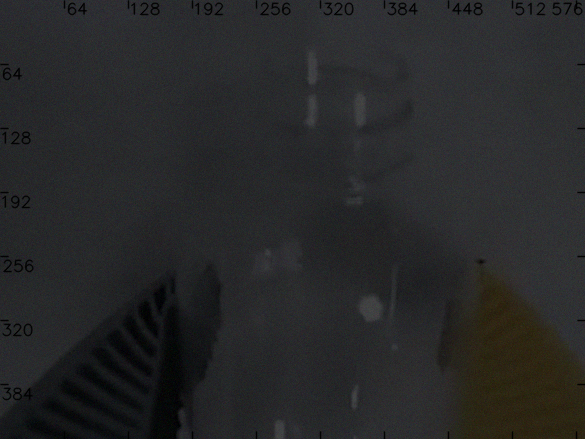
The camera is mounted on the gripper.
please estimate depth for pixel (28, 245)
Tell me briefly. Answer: 4.9 inches.
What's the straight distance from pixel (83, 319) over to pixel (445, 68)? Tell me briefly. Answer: ~3.1 inches
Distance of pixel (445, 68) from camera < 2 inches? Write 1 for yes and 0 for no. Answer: 0
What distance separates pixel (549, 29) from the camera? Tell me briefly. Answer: It's about 4.2 inches away.
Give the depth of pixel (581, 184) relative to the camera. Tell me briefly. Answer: Close to 4.8 inches.
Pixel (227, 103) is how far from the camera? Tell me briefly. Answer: Approximately 4.4 inches.
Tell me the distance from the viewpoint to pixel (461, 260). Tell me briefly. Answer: Close to 5.3 inches.
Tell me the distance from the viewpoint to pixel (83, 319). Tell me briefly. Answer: About 5.3 inches from the camera.
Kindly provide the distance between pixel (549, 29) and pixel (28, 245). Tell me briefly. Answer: That's roughly 3.7 inches.
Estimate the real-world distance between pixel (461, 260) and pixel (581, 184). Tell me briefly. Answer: That's roughly 1.0 inches.
